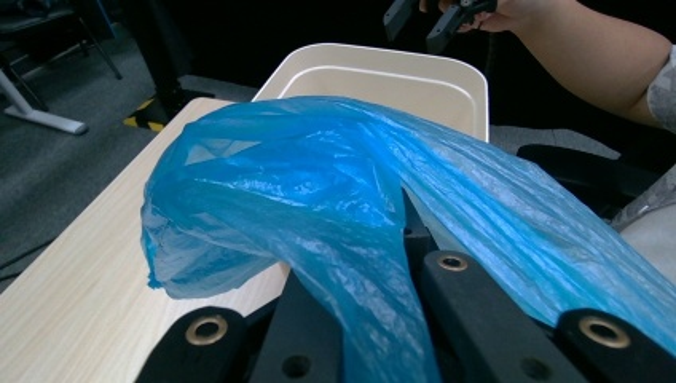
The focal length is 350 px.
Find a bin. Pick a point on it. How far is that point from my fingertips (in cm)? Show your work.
Where the fingertips would meet: at (366, 214), depth ≈ 11.4 cm
Bin: at (375, 75), depth ≈ 32.3 cm
Ahead = object depth - fingertip depth = 32.3 - 11.4 = 20.9 cm
Right of the fingertips ≈ 2.6 cm
Down from the fingertips ≈ -11.6 cm
Straight-line distance = √(ahead² + right² + down²) = √(20.9² + 2.6² + (-11.6)²) = 24.0 cm
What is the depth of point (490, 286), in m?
0.07
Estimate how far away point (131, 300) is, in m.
0.47
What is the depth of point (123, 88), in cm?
198.0
